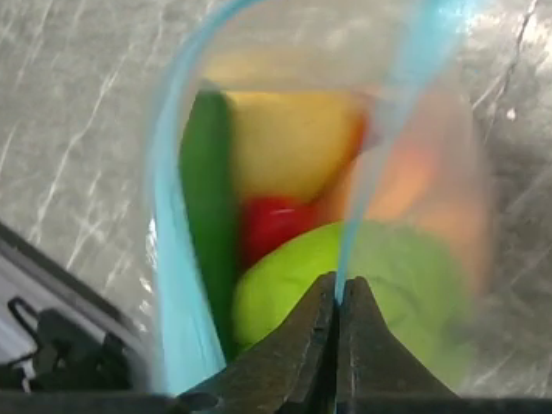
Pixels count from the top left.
### what's the real distance the spot at pixel 521,175 to the spot at pixel 33,73
Answer in inches. A rough figure will do. Leave out the unit.
18

### From the camera's point of view, is the spot at pixel 33,73 or the spot at pixel 205,11 farther away?
spot at pixel 33,73

### Which has the larger depth value, the spot at pixel 343,320 or the spot at pixel 180,17?
spot at pixel 180,17

### Judging from the image, how far is the spot at pixel 205,11 from the spot at pixel 134,298? Answer in inches. A rough figure will do. Leave out the unit.
9

### Please tell me whether the spot at pixel 134,298 or the spot at pixel 448,118 is farther from the camera.
spot at pixel 134,298

